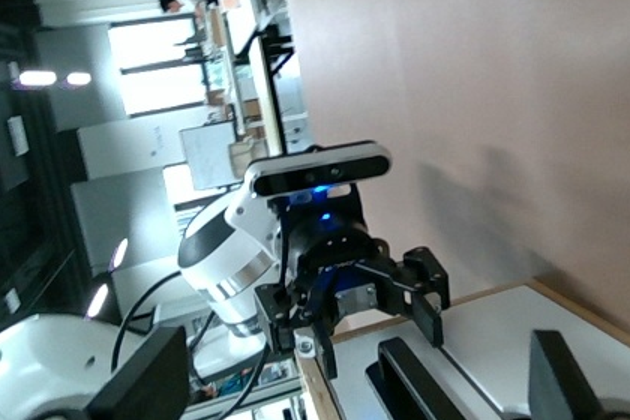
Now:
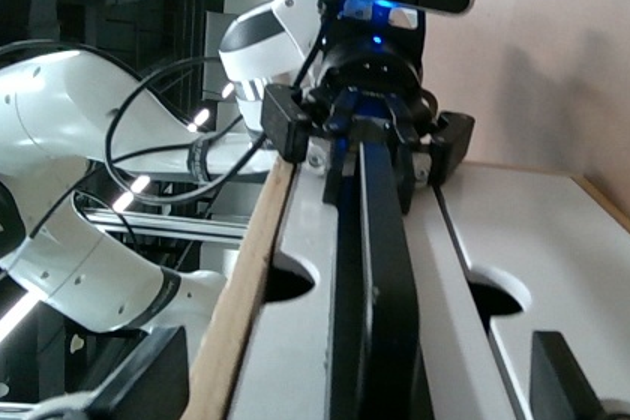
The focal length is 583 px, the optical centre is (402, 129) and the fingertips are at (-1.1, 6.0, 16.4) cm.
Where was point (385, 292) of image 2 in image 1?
out of view
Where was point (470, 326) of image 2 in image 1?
out of view
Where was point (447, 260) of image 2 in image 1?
[480, 407]
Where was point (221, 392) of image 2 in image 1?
out of view
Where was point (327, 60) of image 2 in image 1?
[293, 249]
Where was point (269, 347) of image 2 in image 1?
out of view
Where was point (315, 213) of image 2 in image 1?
[366, 413]
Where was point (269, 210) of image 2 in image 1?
out of view
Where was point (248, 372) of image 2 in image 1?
out of view
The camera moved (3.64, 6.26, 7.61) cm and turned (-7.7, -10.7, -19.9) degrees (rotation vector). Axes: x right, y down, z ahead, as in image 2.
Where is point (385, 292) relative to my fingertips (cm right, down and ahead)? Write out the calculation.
Same point in image 1: out of view, so can't triangulate
Estimated depth ≈ 15.3 cm
Right of the camera = (x - centre x) * depth / focal length = (385 - 402) * 15.3 / 583 = -0.4 cm
Down from the camera = (y - centre y) * depth / focal length = (292 - 129) * 15.3 / 583 = 4.3 cm
From the fingertips = (right, down, depth) - fingertips = (-0.4, 4.3, 15.3) - (-1.1, 6.0, 16.4) = (0.7, -1.7, -1.1) cm
Between the fingers? maybe
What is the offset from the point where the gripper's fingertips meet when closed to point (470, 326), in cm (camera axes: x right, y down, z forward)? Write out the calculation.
Same point in image 1: out of view, so can't triangulate
Estimated depth ≈ 20.5 cm
Right of the camera = (x - centre x) * depth / focal length = (470 - 402) * 20.5 / 583 = 2.4 cm
Down from the camera = (y - centre y) * depth / focal length = (326 - 129) * 20.5 / 583 = 6.9 cm
From the fingertips = (right, down, depth) - fingertips = (2.4, 6.9, 20.5) - (-1.1, 6.0, 16.4) = (3.5, 0.9, 4.1) cm
Between the fingers? no
